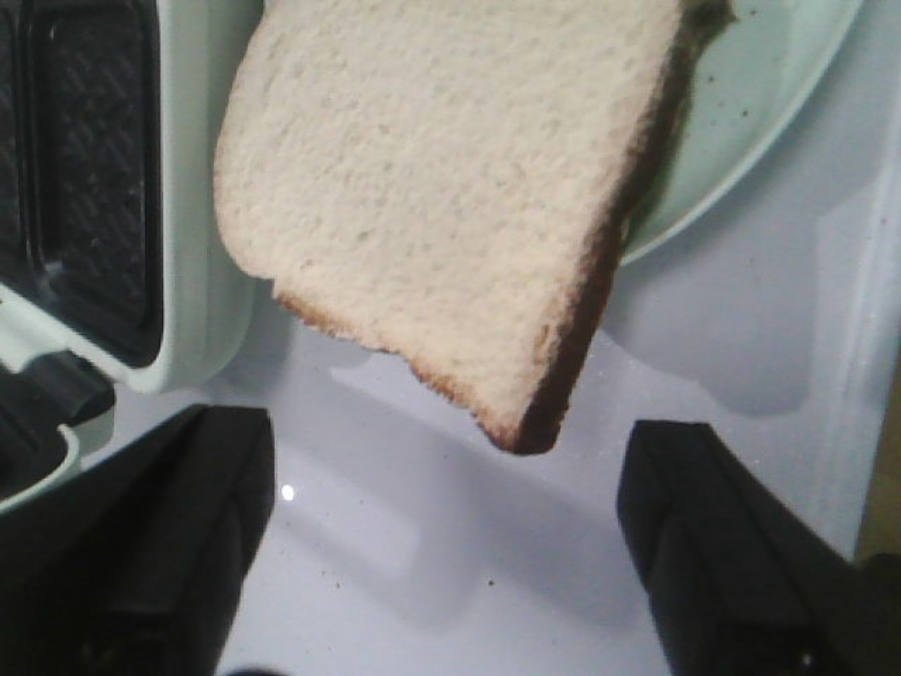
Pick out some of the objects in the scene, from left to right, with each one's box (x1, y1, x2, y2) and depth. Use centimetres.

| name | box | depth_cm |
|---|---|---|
| white bread slice | [215, 0, 731, 452] | 17.2 |
| pale green plate | [624, 0, 862, 263] | 15.4 |

